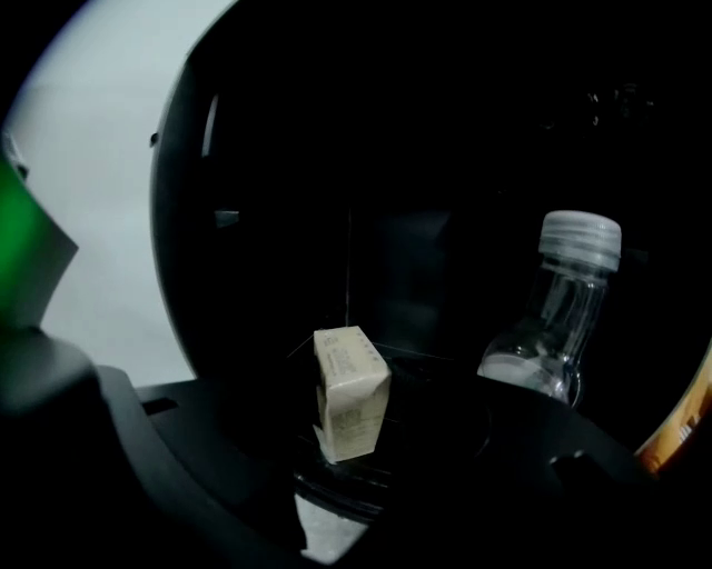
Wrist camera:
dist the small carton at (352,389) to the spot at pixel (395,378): 1.0 inches
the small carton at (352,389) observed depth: 3.2 inches
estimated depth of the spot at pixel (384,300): 13.9 inches
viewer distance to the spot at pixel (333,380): 3.1 inches
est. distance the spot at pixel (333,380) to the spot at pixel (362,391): 0.7 inches
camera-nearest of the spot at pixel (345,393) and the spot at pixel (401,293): The spot at pixel (345,393)
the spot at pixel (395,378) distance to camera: 3.4 inches
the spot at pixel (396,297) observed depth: 13.4 inches
